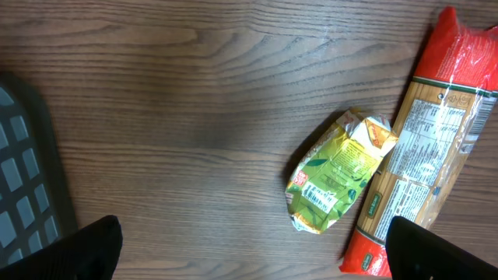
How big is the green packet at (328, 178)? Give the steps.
Actual size ≈ 14.1 cm
Opposite edges: (293, 223), (381, 115)
Apparent size = √((381 − 293)² + (223 − 115)²) = 139 px
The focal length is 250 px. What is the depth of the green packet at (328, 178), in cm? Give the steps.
Distance from the camera = focal length × actual size ÷ apparent size = 250 × 14.1 ÷ 139 = 25.4 cm
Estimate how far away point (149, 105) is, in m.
0.269
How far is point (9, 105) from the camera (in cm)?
22.6
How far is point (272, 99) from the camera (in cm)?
26.8
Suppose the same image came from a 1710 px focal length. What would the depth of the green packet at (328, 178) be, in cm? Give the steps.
Distance from the camera = focal length × actual size ÷ apparent size = 1710 × 14.1 ÷ 139 = 173.5 cm
